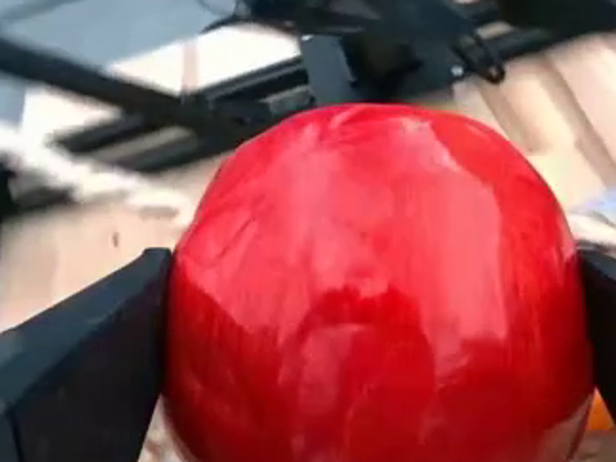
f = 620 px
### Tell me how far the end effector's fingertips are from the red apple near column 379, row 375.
0.030 m

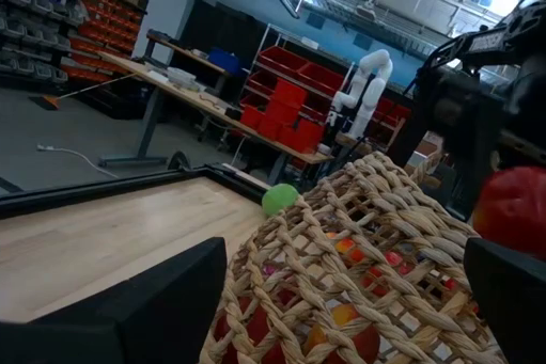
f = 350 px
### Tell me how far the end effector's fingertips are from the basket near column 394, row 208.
0.085 m

